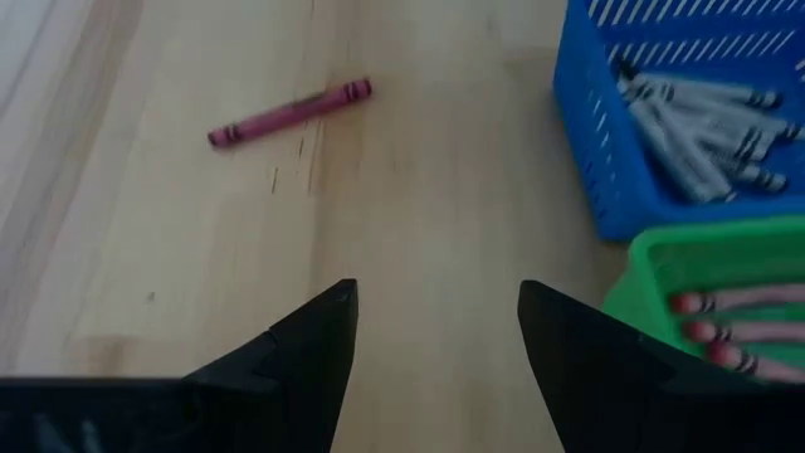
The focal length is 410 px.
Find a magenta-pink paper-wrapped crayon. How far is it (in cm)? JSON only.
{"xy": [328, 101], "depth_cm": 20.3}
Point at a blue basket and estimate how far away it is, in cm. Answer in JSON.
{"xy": [713, 39], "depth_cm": 19.8}
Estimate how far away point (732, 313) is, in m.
0.16
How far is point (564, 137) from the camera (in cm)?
20.1
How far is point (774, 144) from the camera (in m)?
0.20
